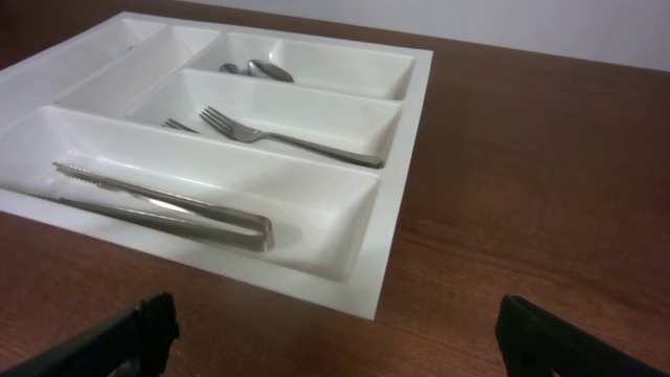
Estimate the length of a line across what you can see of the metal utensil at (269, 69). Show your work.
Real span ≈ 5.0 cm
Endpoints: (248, 66), (289, 73)
Span in the image = √((289 - 248)² + (73 - 66)²) = 42 px
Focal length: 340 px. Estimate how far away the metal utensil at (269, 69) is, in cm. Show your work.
Depth = focal length · real span / span in the image = 340 · 5.0 / 42 = 40.5 cm
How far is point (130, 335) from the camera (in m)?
0.08
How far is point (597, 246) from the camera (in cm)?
26.7
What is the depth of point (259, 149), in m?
0.27
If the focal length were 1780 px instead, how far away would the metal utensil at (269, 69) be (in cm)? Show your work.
Depth = focal length · real span / span in the image = 1780 · 5.0 / 42 = 211.9 cm
